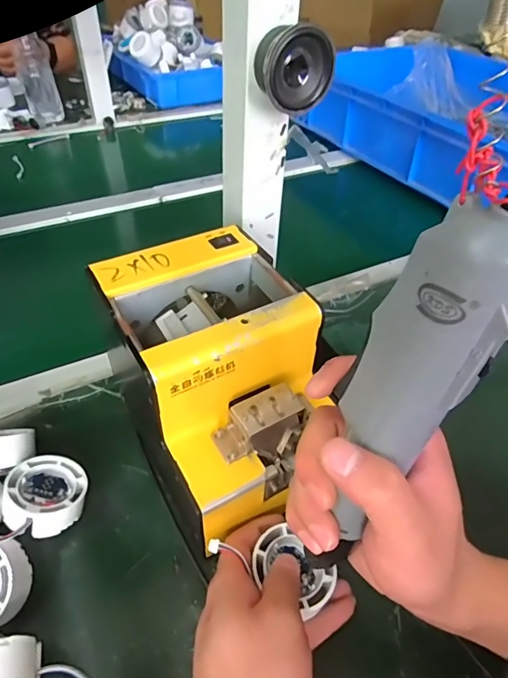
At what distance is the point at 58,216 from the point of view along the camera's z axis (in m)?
0.669

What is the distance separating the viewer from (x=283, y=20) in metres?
0.306

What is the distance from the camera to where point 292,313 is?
29.9 cm

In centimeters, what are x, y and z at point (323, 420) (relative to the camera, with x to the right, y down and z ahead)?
(3.5, 4.0, 22.5)

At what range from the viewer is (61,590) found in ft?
0.996

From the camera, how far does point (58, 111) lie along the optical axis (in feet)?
3.096

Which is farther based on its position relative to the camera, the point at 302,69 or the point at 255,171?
the point at 255,171

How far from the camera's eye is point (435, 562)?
0.190 m

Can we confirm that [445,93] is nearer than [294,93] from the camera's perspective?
No

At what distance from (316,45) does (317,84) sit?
2.3 centimetres

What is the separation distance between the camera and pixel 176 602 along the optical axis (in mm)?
303

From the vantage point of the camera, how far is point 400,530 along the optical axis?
0.180 meters

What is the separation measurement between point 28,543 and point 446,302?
31.0cm

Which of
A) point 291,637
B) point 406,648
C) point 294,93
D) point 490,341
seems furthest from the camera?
point 294,93

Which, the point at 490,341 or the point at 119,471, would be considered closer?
the point at 490,341

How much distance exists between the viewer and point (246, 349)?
0.284m

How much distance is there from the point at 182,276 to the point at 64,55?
4.076 feet

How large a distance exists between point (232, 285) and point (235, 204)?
0.273 feet

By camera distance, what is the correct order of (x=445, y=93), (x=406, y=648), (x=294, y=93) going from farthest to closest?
(x=445, y=93) > (x=294, y=93) > (x=406, y=648)

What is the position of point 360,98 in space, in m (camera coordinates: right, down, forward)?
(0.185, -0.418, 0.781)

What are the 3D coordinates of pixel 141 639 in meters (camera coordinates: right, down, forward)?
(-0.070, 0.189, 0.283)

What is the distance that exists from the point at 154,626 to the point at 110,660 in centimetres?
3.0

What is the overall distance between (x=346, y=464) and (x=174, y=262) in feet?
0.681
